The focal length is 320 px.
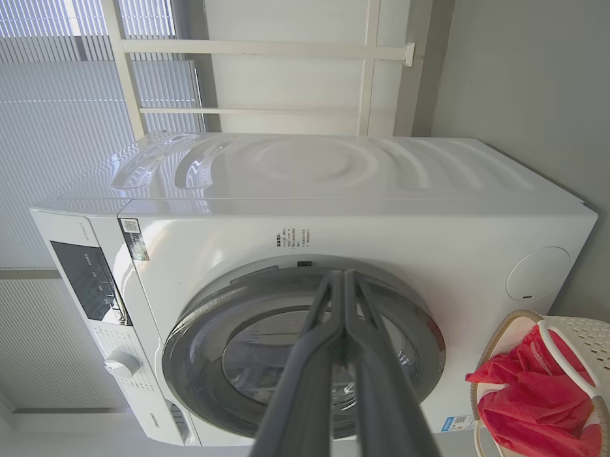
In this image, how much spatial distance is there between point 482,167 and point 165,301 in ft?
1.901

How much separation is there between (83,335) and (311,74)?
1626 millimetres

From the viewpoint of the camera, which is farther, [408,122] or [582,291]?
[408,122]

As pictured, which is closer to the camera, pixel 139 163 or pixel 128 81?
pixel 139 163

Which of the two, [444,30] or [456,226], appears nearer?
[456,226]

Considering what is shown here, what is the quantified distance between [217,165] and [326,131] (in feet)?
2.044

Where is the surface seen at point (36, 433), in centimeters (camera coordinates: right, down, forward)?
(-150.6, 115.3, 184.0)

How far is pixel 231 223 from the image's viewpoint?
1.382 ft

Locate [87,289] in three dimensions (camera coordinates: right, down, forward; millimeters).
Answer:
(-327, 93, 506)

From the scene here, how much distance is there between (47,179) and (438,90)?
1415 millimetres

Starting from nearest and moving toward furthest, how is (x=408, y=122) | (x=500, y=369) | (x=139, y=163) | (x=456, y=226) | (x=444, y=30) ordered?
(x=456, y=226), (x=500, y=369), (x=139, y=163), (x=444, y=30), (x=408, y=122)

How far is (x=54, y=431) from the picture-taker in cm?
185.3

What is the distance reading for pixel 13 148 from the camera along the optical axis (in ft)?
3.909

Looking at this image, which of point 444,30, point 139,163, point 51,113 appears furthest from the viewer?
point 51,113

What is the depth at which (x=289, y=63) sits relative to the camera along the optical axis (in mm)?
1016

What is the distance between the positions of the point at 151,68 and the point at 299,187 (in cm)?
83.8

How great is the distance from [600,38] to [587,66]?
0.038 metres

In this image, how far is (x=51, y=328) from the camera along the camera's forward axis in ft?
5.297

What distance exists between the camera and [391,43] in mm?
988

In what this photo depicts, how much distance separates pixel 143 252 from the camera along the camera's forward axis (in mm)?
450

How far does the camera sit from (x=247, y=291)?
0.425 metres

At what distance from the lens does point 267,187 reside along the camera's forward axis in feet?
1.644

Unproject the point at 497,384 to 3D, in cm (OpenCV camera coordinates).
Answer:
(33.8, 27.6, 53.0)
